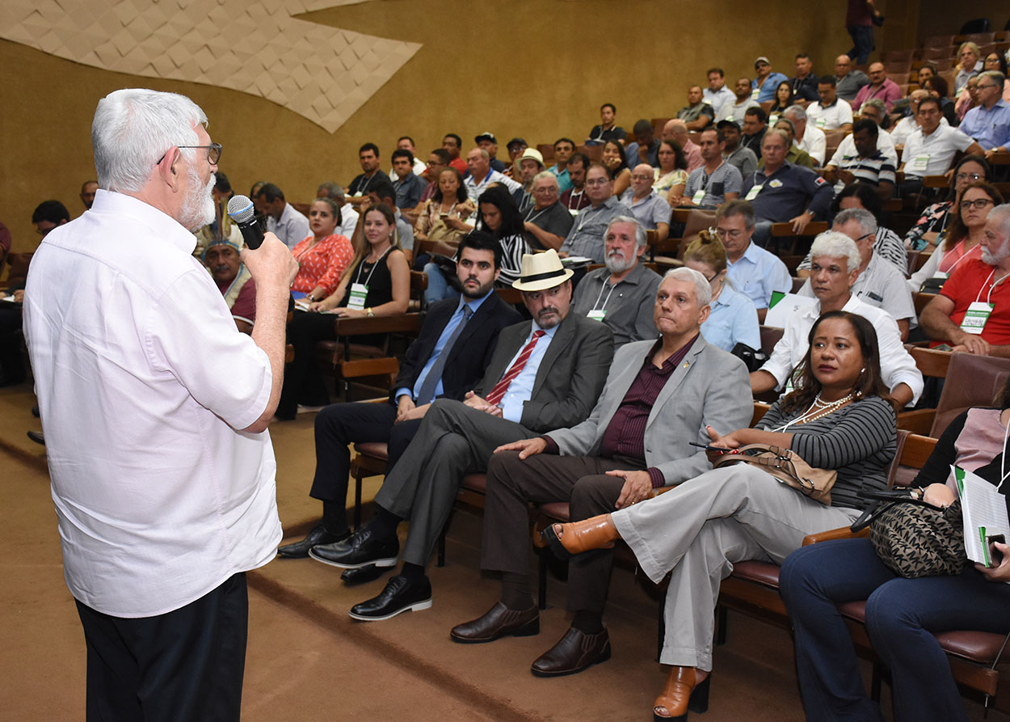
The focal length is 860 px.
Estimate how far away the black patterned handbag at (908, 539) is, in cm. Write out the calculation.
Opposite edges: (850, 528), (963, 528)
Physical size ≈ 24.5 cm
Size in pixels = 963 − 850 = 113 px
Depth = focal length × physical size ÷ size in pixels = 860 × 24.5 ÷ 113 = 186.5 cm
